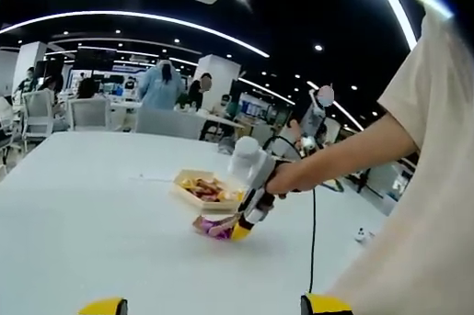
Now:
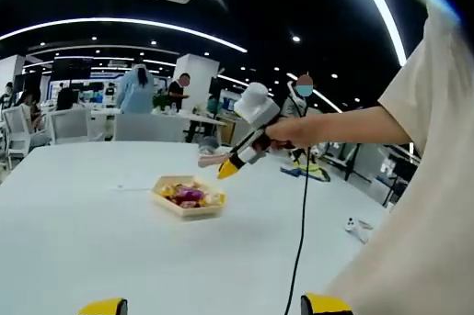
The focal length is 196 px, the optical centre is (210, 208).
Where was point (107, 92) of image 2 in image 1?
[126, 86]
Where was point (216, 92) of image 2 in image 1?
[236, 95]
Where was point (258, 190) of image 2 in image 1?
hidden
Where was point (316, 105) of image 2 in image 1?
[334, 115]
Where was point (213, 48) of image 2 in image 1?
[236, 50]
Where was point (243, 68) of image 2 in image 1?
[264, 73]
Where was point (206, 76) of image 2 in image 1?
[227, 78]
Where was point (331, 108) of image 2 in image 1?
[349, 121]
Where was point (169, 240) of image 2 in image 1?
[187, 230]
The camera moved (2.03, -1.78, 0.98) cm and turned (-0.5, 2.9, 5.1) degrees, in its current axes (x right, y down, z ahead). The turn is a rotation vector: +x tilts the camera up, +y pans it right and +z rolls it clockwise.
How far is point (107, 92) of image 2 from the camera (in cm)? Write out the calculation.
Match in image 1: (126, 86)
Lens distortion: too large to triangulate
Depth by eye ≈ 457.1 cm
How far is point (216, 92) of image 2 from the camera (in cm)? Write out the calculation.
Match in image 1: (236, 95)
Lens distortion: too large to triangulate
Depth by eye ≈ 358.1 cm
